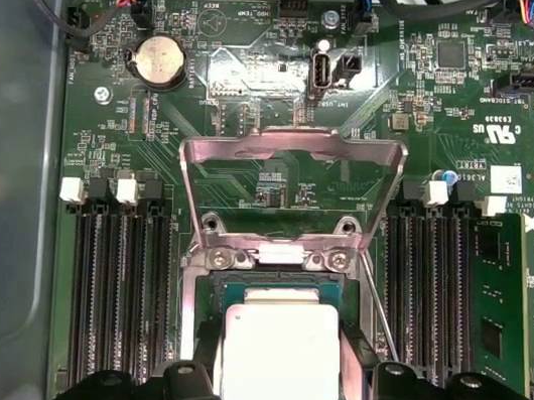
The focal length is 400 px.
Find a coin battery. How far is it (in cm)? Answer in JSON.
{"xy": [159, 60], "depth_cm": 16.2}
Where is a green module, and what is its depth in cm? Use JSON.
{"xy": [496, 309], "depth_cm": 14.1}
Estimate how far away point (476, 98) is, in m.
0.168
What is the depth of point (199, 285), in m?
0.158
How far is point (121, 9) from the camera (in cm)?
17.0
